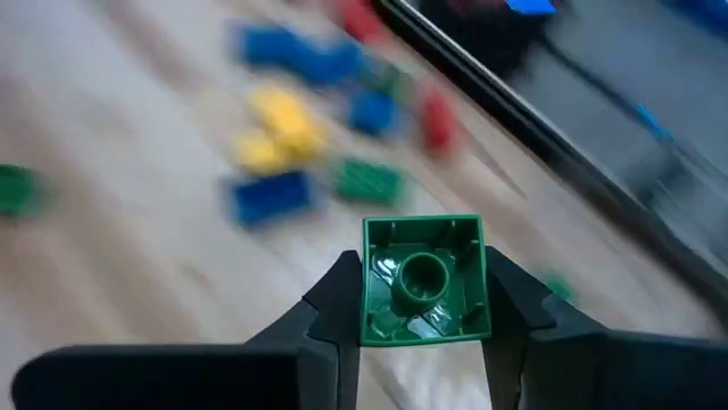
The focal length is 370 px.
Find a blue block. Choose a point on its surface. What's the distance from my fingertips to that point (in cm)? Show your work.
Where the fingertips would meet: pixel (405, 269), depth ≈ 10.9 cm
Blue block: pixel (274, 195), depth ≈ 27.7 cm
Ahead = object depth - fingertip depth = 27.7 - 10.9 = 16.8 cm
Right of the fingertips ≈ -8.2 cm
Down from the fingertips ≈ -2.7 cm
Total distance = sqrt(ahead^2 + right^2 + down^2) = sqrt(16.8^2 + (-8.2)^2 + (-2.7)^2) = 18.9 cm
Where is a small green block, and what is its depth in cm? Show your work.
Location: (18, 182)
Opposite edges: (19, 166), (19, 216)
Size in the image = 216 - 166 = 50 px
Physical size ≈ 3.7 cm
Depth = focal length * physical size / size in the image = 370 * 3.7 / 50 = 27.4 cm
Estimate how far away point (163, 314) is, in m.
0.253
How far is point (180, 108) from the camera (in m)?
0.320
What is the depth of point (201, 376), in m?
0.034
